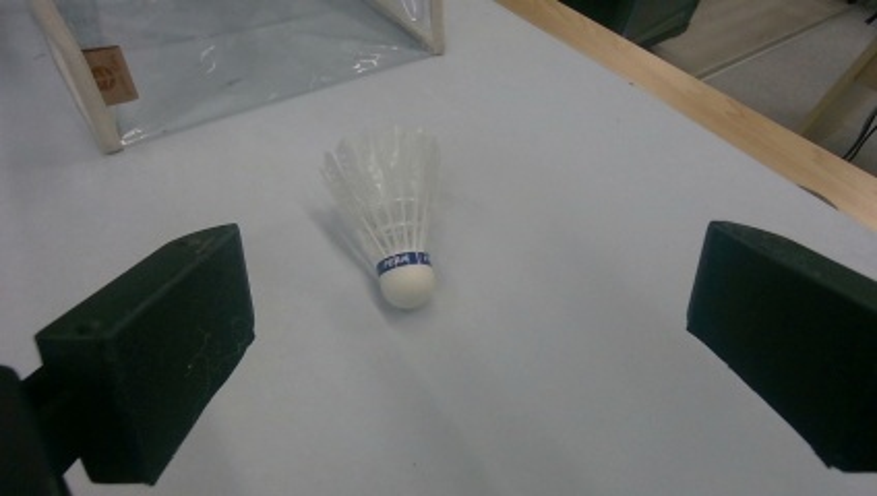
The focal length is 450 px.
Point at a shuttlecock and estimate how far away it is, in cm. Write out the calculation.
Position in the image: (391, 220)
Edges: (377, 279), (380, 130)
Size in the image = √((380 - 377)² + (279 - 130)²) = 149 px
True size ≈ 7.0 cm
Distance from the camera = focal length · true size / size in the image = 450 · 7.0 / 149 = 21.1 cm
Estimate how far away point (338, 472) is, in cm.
17.0
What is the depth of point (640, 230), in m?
0.259
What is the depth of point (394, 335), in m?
0.207
